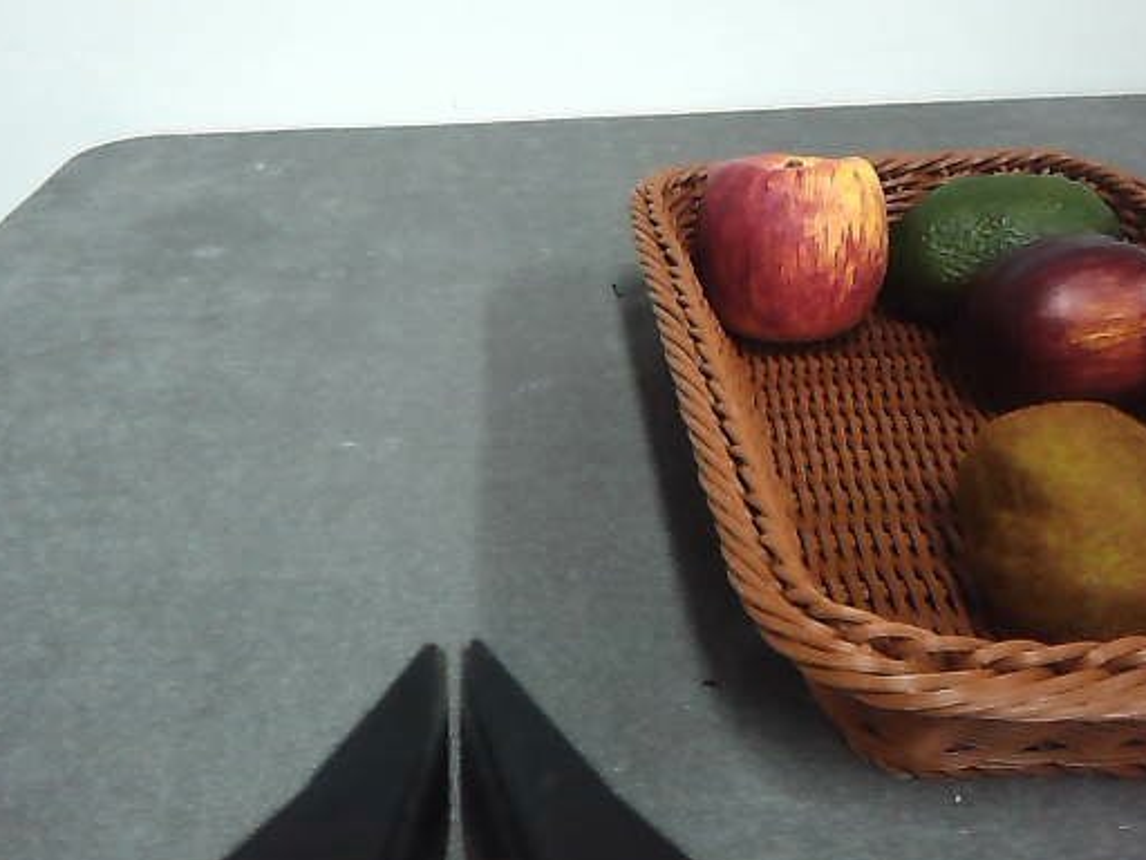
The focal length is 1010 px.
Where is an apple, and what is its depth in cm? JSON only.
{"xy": [788, 247], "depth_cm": 36.2}
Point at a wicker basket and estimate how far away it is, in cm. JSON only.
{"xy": [829, 444], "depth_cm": 34.1}
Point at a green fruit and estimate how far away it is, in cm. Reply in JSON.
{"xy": [979, 216], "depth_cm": 37.7}
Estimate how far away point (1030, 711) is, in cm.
18.7
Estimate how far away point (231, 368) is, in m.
0.424
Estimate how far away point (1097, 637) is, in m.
0.233
